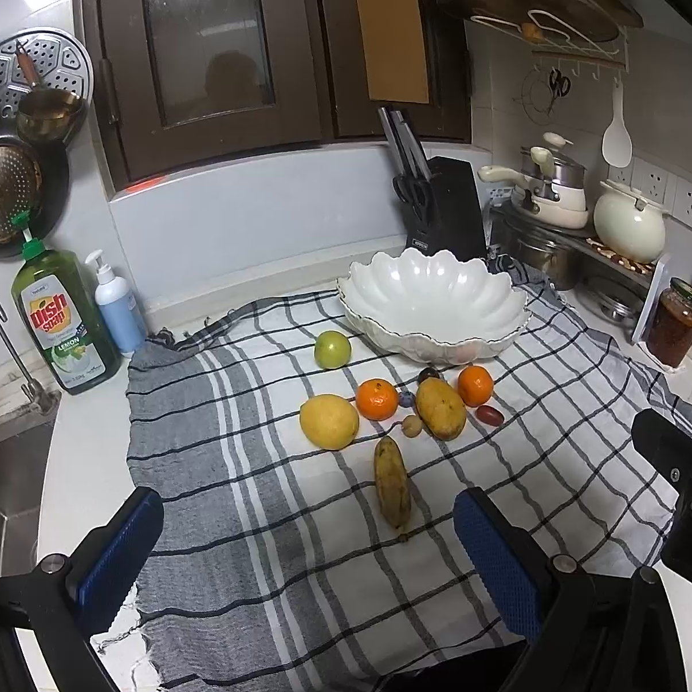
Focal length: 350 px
Operator: Looking at the yellow lemon near [329, 421], how wide is it?
Robot: 5.9 centimetres.
Operator: Of the two, the checked cloth near [289, 550] and the empty white scalloped bowl near [430, 303], which is closest to the camera?
Robot: The checked cloth.
Operator: Is the green apple near [331, 350] nearer to the camera than the knife block near [444, 206], or the other way round?
Robot: The green apple.
Operator: What's farther from the viewpoint: the mango near [440, 409] or the spotted banana near [392, 489]?
Robot: The mango.
